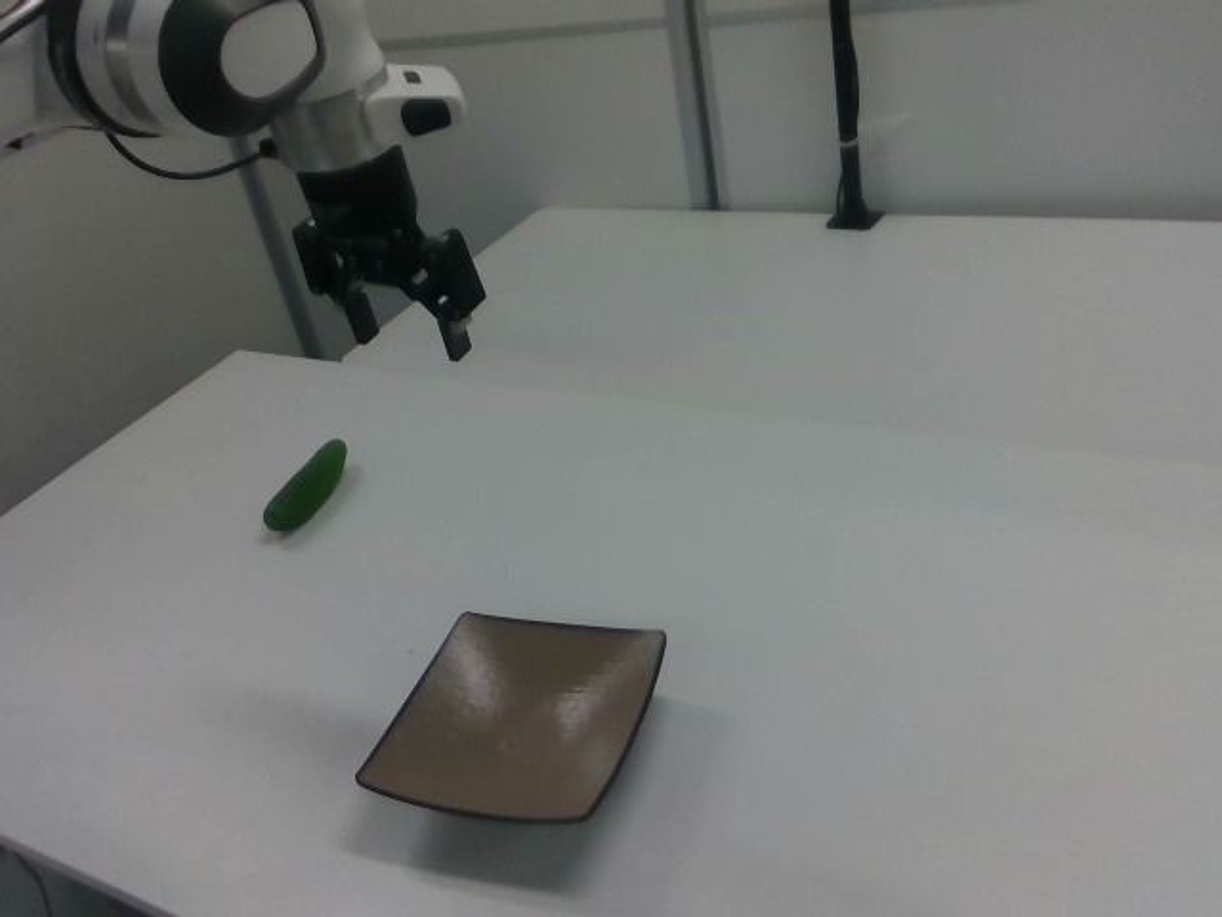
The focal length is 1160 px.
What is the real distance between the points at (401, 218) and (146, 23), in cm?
21.9
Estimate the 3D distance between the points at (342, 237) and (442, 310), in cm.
8.7
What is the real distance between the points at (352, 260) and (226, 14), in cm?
23.1
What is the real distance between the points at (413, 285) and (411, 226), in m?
0.043
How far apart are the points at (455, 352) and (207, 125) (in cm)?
26.4
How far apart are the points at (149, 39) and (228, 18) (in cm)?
4.4
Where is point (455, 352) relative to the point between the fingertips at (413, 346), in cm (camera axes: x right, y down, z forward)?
3.7, 0.8, -3.3
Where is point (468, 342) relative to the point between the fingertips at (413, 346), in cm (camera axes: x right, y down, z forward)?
4.7, 0.0, -3.2
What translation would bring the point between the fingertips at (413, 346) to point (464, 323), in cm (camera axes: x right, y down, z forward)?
4.6, -1.3, -4.1
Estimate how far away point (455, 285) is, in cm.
82.6
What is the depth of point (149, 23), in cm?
63.8
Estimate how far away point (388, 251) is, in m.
0.836
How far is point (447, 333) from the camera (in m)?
0.864
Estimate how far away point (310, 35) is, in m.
0.691
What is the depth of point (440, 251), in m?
0.810
